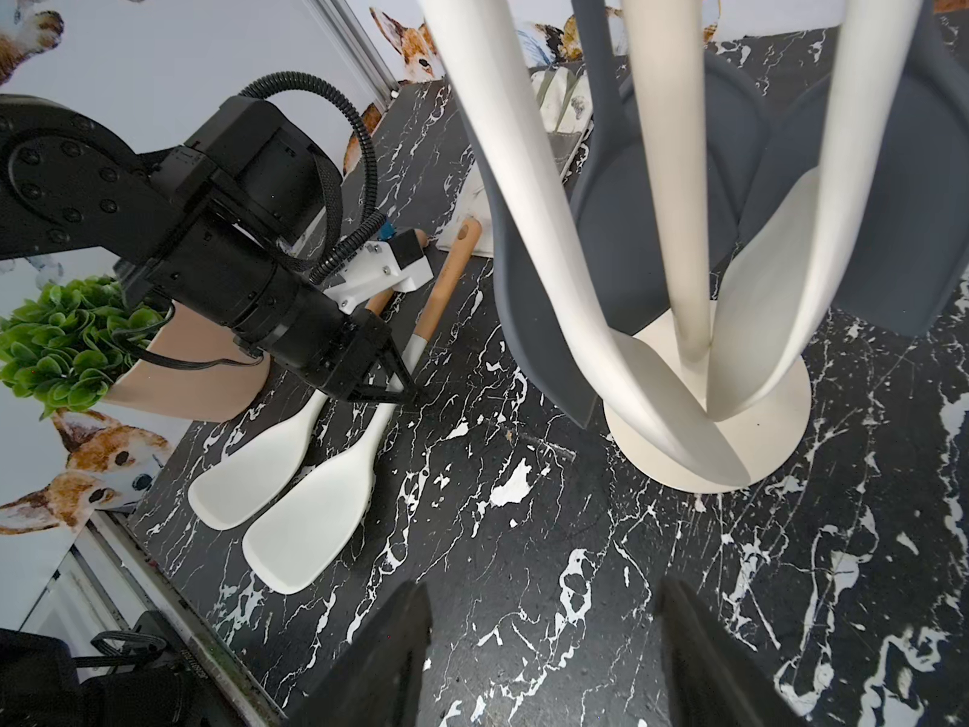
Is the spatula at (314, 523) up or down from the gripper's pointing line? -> Down
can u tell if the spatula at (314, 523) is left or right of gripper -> Left
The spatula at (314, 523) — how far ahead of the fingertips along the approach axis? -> 0.191 metres
